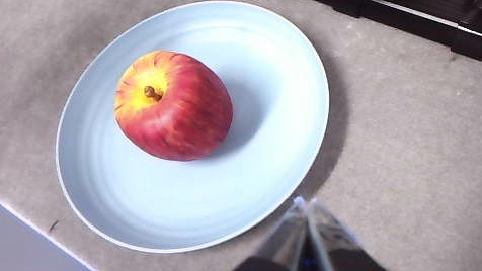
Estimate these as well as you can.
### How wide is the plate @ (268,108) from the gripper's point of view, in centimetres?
19.8 centimetres

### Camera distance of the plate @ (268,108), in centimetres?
34.0 centimetres

